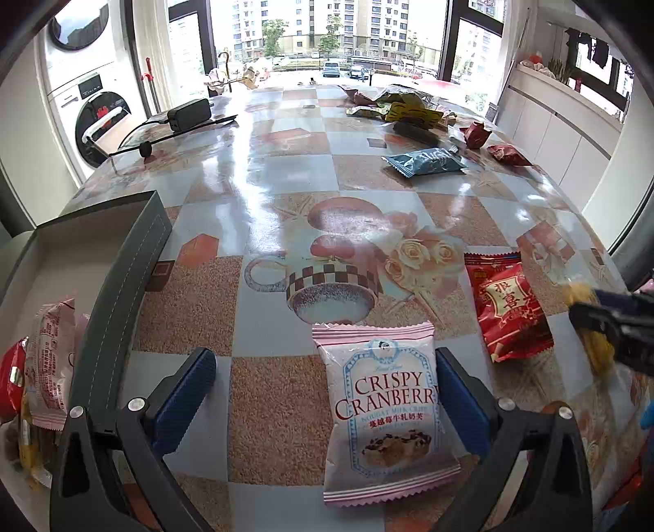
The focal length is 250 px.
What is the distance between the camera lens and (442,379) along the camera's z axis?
9.0cm

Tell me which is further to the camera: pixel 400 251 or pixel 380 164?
pixel 380 164

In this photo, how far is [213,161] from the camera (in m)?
0.223

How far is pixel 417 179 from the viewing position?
0.658 feet

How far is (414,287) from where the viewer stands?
0.135 m

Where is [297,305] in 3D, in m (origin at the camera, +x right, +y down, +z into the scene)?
(-0.012, 0.013, 0.128)

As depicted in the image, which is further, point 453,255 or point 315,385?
point 453,255

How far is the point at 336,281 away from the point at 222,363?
0.073 m

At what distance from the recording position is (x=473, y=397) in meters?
0.068

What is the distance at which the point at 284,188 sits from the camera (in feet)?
0.619

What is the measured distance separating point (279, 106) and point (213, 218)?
0.289 metres

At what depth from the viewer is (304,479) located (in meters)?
0.080

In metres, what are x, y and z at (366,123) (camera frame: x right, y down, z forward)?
(0.061, -0.206, 0.283)

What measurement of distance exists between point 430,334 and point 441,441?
1.91 inches

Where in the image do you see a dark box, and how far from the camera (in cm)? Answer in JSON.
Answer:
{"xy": [123, 278], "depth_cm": 10.8}

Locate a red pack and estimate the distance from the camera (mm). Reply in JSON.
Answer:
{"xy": [509, 307], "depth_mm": 108}

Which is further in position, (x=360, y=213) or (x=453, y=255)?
(x=360, y=213)

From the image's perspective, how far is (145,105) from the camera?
1.270m

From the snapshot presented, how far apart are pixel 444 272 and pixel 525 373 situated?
0.267 ft

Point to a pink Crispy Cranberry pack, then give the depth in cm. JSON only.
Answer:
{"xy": [388, 413], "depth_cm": 8.1}
